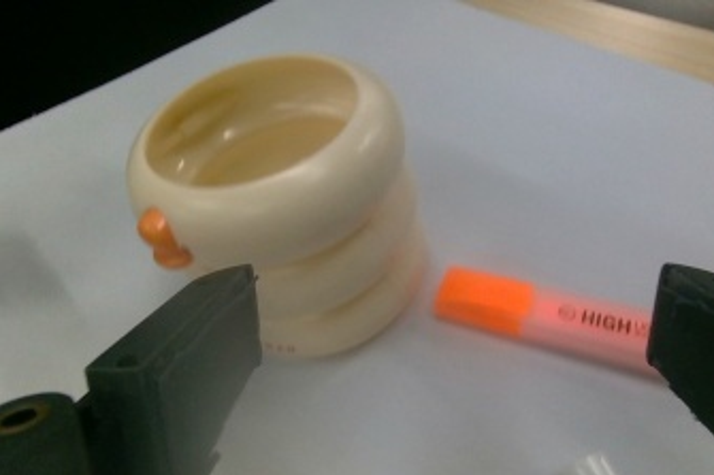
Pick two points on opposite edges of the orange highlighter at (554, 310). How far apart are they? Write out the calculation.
True span ≈ 2.4 cm
Edge pixels: (545, 345), (560, 291)
Span in the image = √((560 - 545)² + (345 - 291)²) = 56 px
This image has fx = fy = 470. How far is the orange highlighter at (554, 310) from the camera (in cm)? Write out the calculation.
Depth = focal length · true span / span in the image = 470 · 2.4 / 56 = 20.1 cm
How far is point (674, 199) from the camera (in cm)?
23.9
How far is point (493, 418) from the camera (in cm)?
18.3
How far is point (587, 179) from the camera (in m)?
0.256
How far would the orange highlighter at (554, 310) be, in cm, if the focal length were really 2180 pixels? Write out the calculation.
Depth = focal length · true span / span in the image = 2180 · 2.4 / 56 = 93.4 cm
